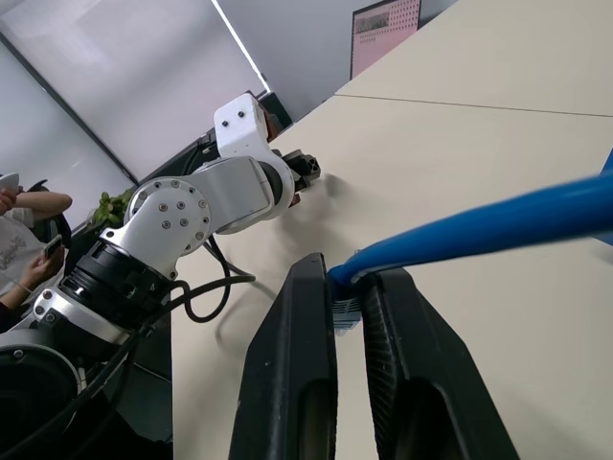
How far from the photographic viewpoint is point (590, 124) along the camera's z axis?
0.271m

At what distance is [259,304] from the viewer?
33.2 centimetres

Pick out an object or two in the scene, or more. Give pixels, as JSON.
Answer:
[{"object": "person", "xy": [24, 240]}]

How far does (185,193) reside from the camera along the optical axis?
0.876 feet

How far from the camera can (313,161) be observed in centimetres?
41.9

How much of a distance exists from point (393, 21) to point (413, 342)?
0.998 metres

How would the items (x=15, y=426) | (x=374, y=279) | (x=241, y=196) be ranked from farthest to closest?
1. (x=241, y=196)
2. (x=15, y=426)
3. (x=374, y=279)

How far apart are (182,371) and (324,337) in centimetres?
29.2

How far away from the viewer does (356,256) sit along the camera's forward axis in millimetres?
75

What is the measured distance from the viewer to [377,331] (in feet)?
0.228

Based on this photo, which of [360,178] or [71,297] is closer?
[71,297]

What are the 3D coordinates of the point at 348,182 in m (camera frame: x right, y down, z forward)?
(0.050, -0.053, 0.408)

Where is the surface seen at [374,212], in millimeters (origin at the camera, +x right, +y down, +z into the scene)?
(64, -17, 336)

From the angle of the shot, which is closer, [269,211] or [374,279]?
[374,279]

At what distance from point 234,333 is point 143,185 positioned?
0.143 metres

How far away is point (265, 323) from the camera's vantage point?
0.071 metres

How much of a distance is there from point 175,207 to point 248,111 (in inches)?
4.36

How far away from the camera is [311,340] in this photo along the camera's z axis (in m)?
0.064
